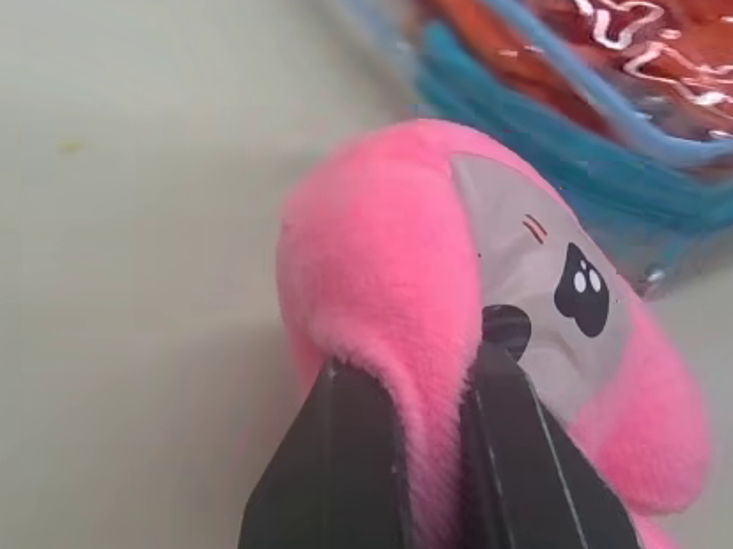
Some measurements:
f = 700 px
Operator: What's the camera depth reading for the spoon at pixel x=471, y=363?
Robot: I don't see the spoon anywhere in the frame.
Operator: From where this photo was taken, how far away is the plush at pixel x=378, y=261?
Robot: 8.4 cm
